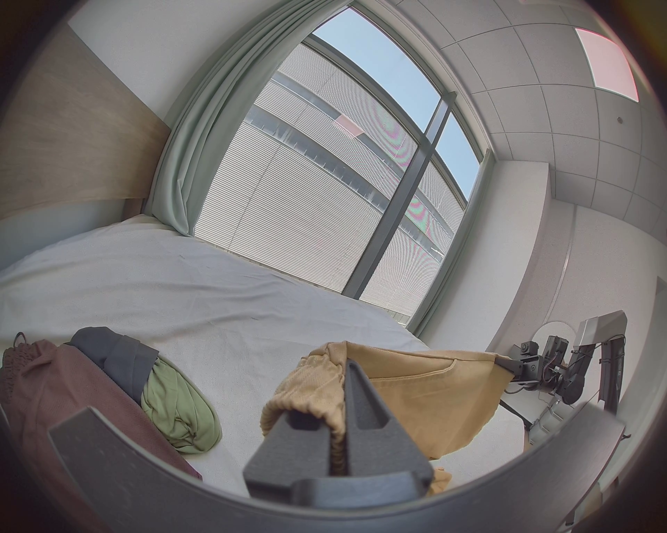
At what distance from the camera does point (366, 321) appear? 1.09 m
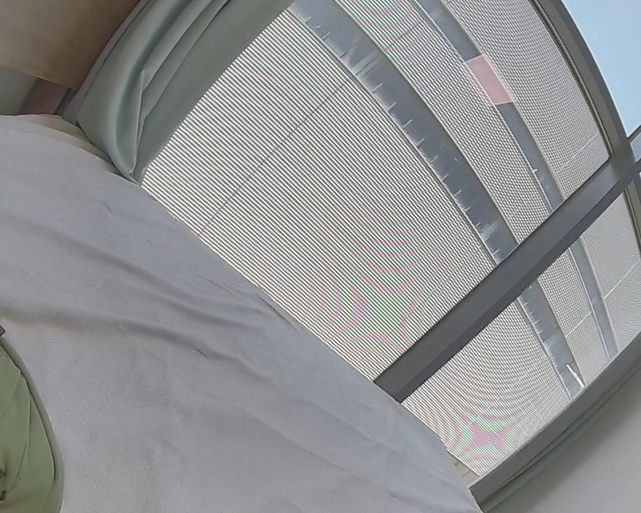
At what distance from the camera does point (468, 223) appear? 1.41 m
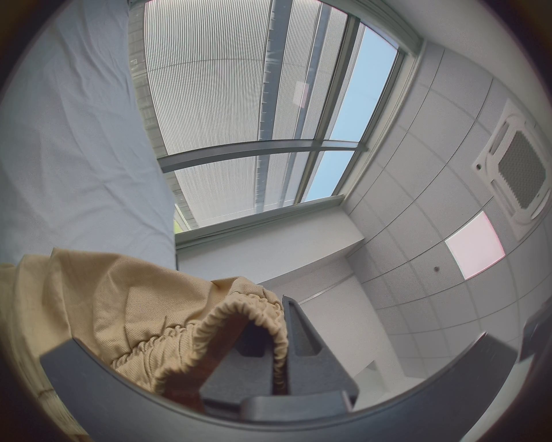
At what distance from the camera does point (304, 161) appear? 1.82 m
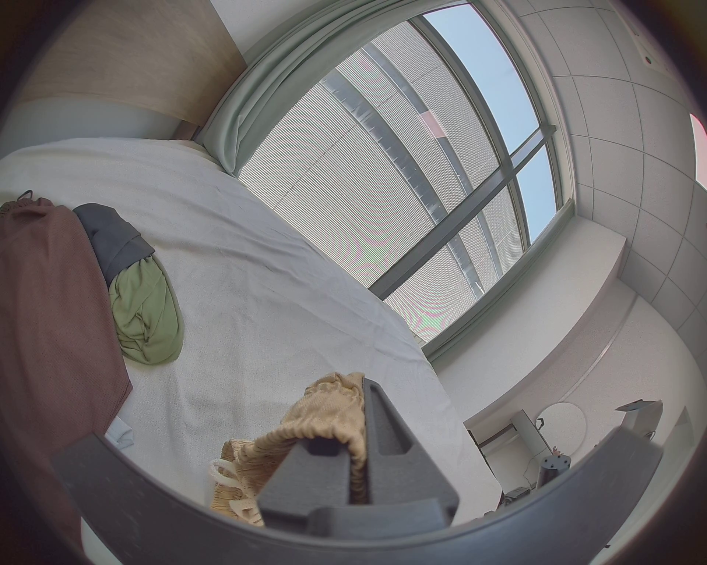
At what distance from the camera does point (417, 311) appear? 1.74 m
